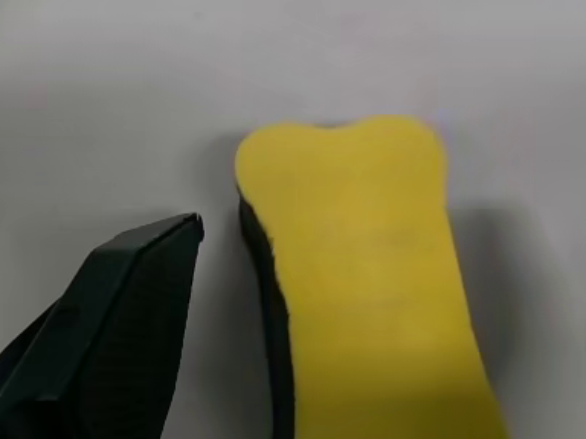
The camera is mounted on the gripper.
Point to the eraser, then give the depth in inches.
x=373, y=343, 3.8 inches

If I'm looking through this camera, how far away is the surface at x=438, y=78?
5.4 inches

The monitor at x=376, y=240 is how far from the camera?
not found

